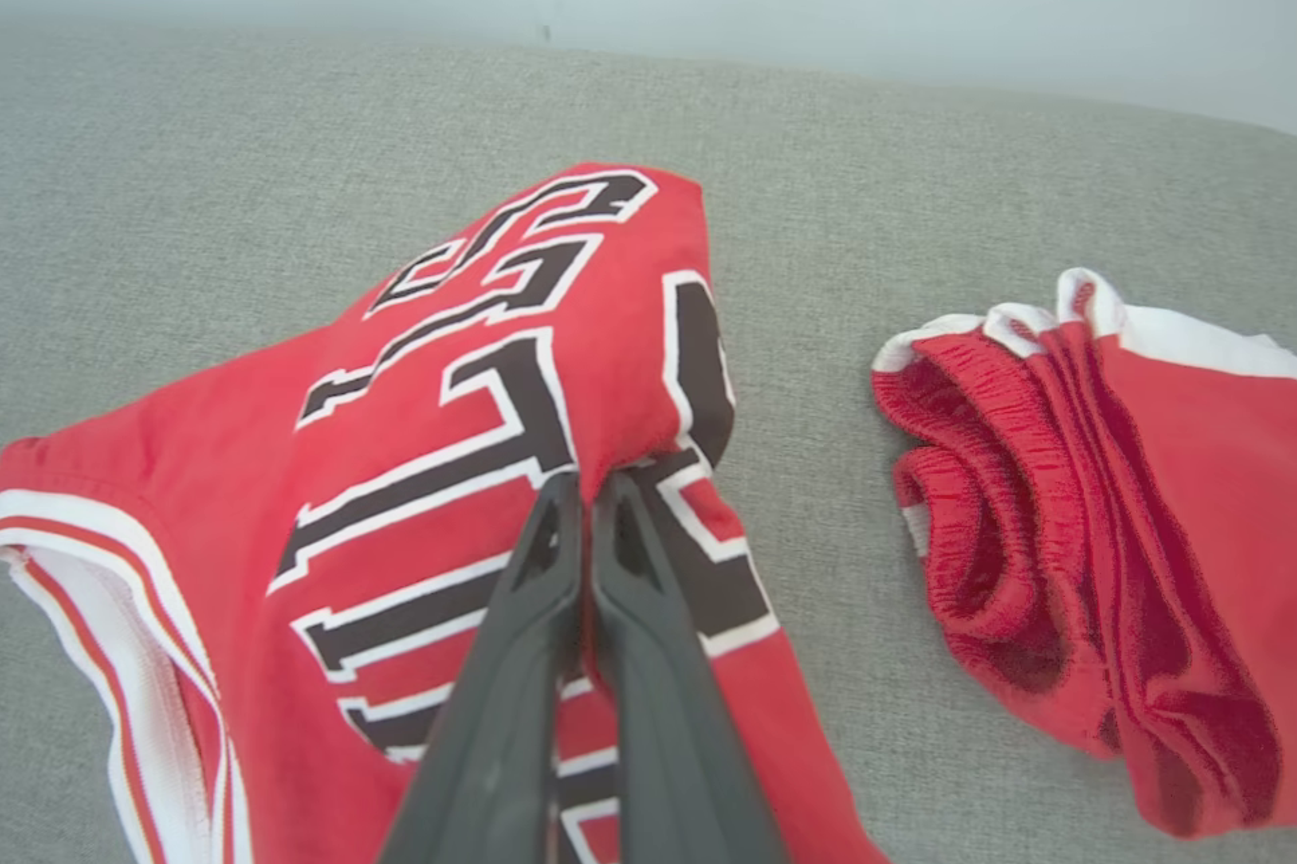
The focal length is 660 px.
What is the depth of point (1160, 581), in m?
0.16
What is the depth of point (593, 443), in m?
0.10
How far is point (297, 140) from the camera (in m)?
0.29
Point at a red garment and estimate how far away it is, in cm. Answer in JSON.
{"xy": [1160, 501], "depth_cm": 16.4}
